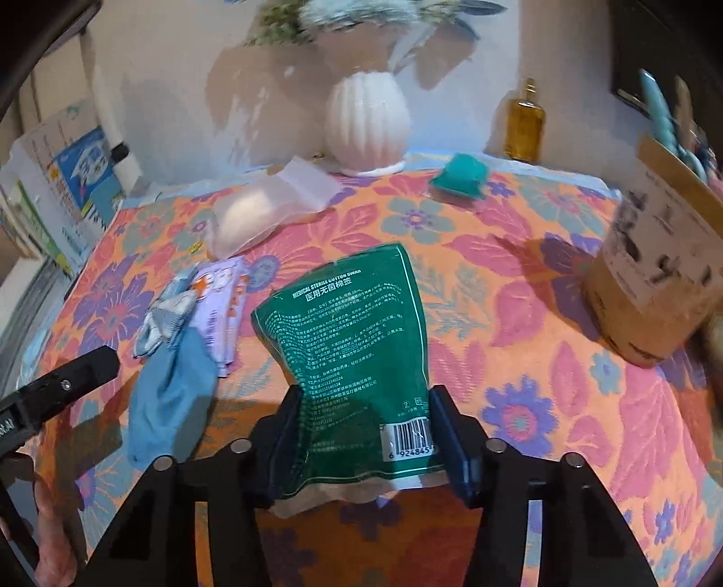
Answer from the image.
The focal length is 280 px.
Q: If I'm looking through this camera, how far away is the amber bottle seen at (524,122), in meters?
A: Depth: 0.257 m.
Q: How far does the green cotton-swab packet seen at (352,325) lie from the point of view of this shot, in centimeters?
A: Looks like 12.6 cm.
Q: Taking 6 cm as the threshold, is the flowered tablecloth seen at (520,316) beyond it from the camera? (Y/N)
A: Y
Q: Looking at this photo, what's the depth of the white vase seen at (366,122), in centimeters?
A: That's 21.3 cm.
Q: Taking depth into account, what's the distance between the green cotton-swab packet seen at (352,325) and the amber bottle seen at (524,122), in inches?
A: Estimated: 14.6 in.
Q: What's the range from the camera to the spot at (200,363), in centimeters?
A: The depth is 13.0 cm.
